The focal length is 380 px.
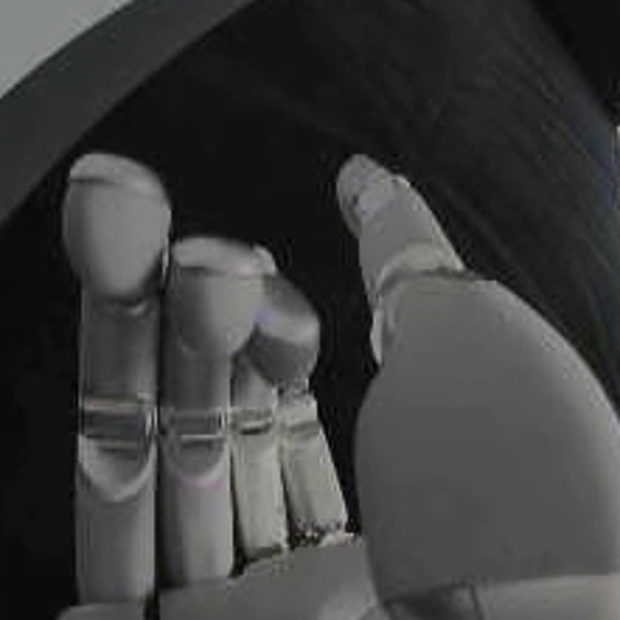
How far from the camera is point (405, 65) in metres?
1.04

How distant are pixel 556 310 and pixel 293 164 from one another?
89.1 centimetres

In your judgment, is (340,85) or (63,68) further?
(340,85)

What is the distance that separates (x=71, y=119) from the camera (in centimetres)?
26.8

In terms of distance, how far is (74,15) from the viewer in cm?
19.6

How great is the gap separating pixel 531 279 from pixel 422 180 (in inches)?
17.26

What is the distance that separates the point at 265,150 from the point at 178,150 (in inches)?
6.94

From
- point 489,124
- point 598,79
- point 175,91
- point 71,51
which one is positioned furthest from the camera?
point 598,79

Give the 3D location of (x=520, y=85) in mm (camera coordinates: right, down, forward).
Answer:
(922, -820, 1403)

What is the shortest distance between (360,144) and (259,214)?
315 millimetres

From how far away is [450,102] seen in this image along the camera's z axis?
108.4 cm

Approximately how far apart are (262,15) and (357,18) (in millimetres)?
329

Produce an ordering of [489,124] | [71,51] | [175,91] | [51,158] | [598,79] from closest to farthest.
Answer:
[71,51]
[51,158]
[175,91]
[489,124]
[598,79]

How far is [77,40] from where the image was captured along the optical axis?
0.22 meters

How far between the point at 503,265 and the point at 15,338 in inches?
43.60

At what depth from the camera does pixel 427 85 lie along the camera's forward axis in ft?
3.48

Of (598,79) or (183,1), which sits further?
(598,79)

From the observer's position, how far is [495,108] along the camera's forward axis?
3.994ft

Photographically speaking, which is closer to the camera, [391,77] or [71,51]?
[71,51]

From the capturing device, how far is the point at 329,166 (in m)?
0.80

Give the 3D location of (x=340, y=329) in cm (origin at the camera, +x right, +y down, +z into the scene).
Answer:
(5.9, 3.0, 71.2)

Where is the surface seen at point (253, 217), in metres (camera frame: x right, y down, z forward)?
(-0.106, -0.139, 0.697)

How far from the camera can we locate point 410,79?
1.03m
